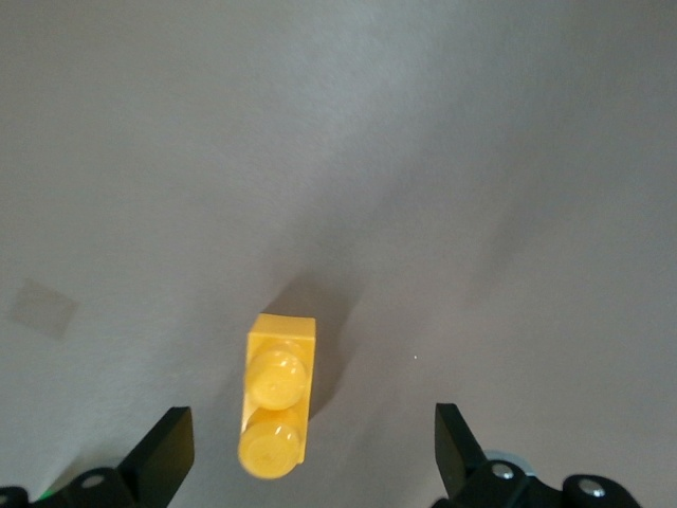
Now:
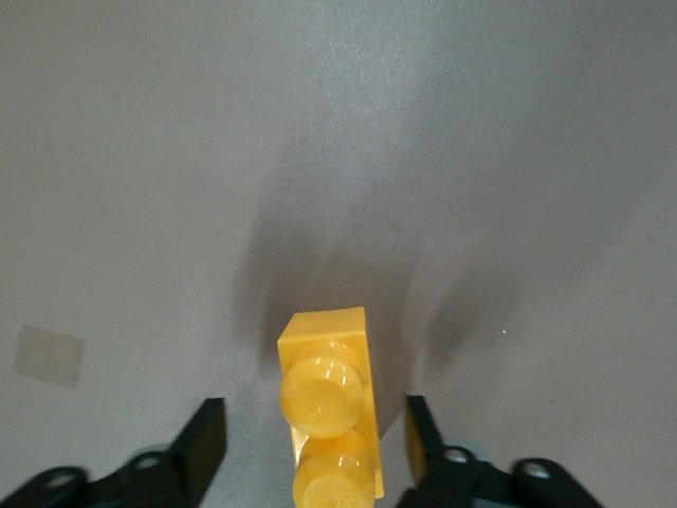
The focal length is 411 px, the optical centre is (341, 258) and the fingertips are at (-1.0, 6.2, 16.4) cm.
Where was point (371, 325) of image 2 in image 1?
[319, 333]
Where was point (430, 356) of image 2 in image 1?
[358, 364]
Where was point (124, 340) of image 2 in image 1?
[113, 308]
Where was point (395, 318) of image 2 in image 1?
[337, 330]
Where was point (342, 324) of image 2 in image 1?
[298, 329]
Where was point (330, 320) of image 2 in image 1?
[289, 324]
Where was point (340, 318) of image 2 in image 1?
[296, 324]
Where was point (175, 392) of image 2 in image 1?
[148, 357]
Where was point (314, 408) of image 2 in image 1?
[269, 386]
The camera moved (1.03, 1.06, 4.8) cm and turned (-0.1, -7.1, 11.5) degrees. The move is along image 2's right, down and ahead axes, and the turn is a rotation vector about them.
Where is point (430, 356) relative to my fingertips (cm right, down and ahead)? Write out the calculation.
Match in image 1: (358, 364)
Lens distortion: small
With the camera's turn undone = (358, 364) rotated by (0.1, 7.1, -11.5) degrees = (430, 354)
Parallax in y = 354 - 356 = -2 px, too small to triangulate
Estimated depth ≈ 17.3 cm
Right of the camera = (x - centre x) × depth / focal length = (430 - 341) × 17.3 / 411 = 3.7 cm
Down from the camera = (y - centre y) × depth / focal length = (356 - 258) × 17.3 / 411 = 4.1 cm
From the fingertips = (right, down, depth) - fingertips = (3.7, 4.1, 17.3) - (-1.0, 6.2, 16.4) = (4.7, -2.1, 0.9) cm
Between the fingers? no
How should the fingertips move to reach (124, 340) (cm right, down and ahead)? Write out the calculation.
Match in image 1: (113, 308)
Lens distortion: small
With the camera's turn undone = (113, 308) rotated by (0.1, 7.1, -11.5) degrees = (189, 342)
Parallax in x = 189 - 124 = 65 px
Pixels from centre = 189 - 341 = -152 px
Depth = (focal length × move right - pixels from centre × move ahead) / parallax = (411 × 1.03 - (-152) × 4.8) / 65 = (423.33 - (-729.6)) / 65 = 1152.93 / 65 = 17.7 cm
Right of the camera = (x - centre x) × depth / focal length = (124 - 341) × 17.7 / 411 = -9.3 cm
Down from the camera = (y - centre y) × depth / focal length = (340 - 258) × 17.7 / 411 = 3.5 cm
From the fingertips = (right, down, depth) - fingertips = (-9.3, 3.5, 17.7) - (-1.0, 6.2, 16.4) = (-8.3, -2.7, 1.3) cm
Between the fingers? no
